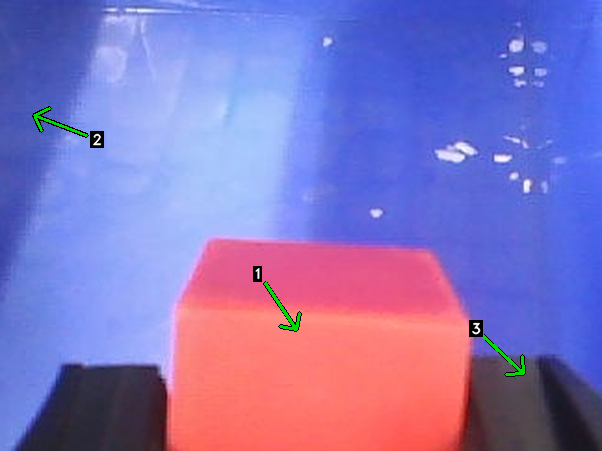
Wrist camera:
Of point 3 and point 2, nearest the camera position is point 3.
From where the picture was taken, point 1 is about 0.10 m away.
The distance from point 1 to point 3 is 0.03 m.
